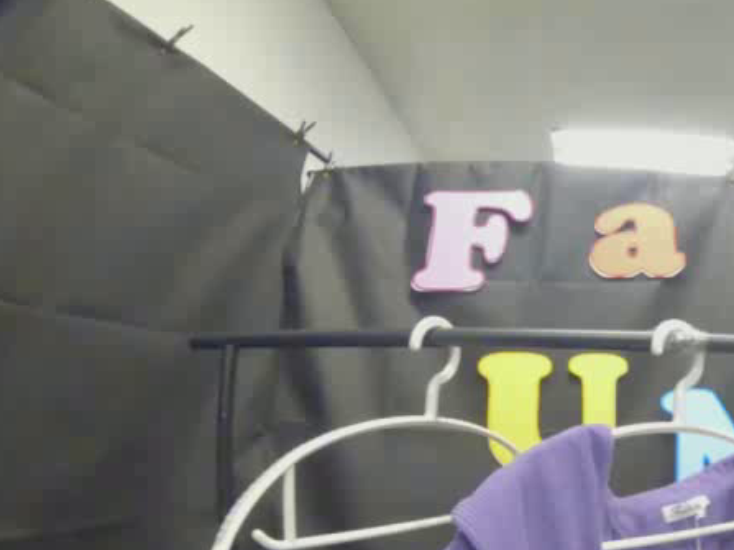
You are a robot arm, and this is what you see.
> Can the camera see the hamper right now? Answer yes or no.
No.
